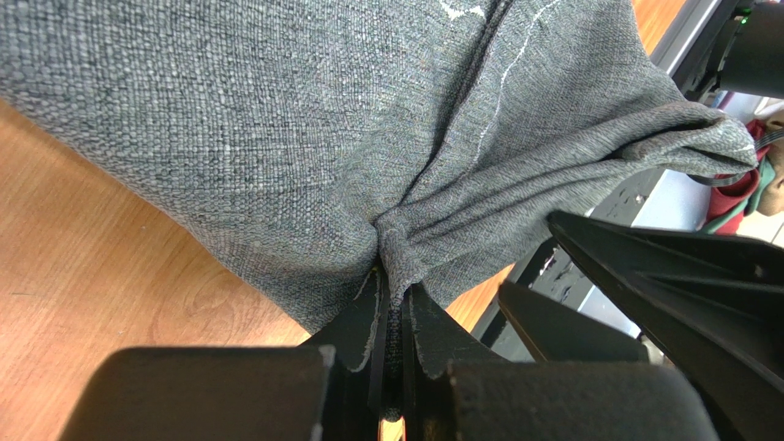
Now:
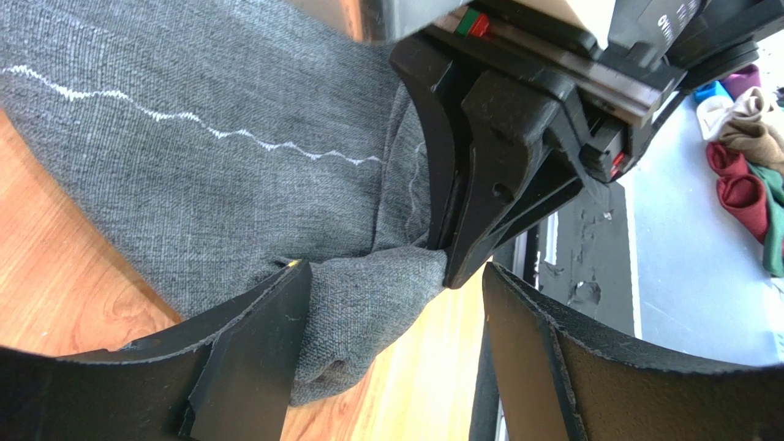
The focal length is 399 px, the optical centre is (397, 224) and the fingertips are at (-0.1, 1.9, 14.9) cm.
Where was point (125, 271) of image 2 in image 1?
[211, 259]
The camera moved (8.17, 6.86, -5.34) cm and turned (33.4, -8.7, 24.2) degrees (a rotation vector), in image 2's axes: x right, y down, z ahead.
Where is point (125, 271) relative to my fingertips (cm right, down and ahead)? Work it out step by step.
Same point in image 1: (211, 259)
Lens distortion: small
Corrected for the turn = (211, 259) rotated by (-33.4, 8.7, -24.2) degrees = (329, 613)
Shift in y = 613 - 271 = 342 px
Pixels from centre = 613 - 224 = 389 px
Depth = (focal length × move down - pixels from centre × move ahead) / shift = (399 × 6.86 - 389 × (-5.34)) / 342 = (2737.14 - (-2077.26)) / 342 = 4814.4 / 342 = 14.1 cm
Right of the camera = (x - centre x) × depth / focal length = (125 - 397) × 14.1 / 399 = -9.6 cm
Down from the camera = (y - centre y) × depth / focal length = (271 - 224) × 14.1 / 399 = 1.7 cm
From the fingertips = (right, down, depth) - fingertips = (-9.6, 1.7, 14.1) - (-0.1, 1.9, 14.9) = (-9.5, -0.2, -0.8) cm
Would closing now pinch that exact spot? no
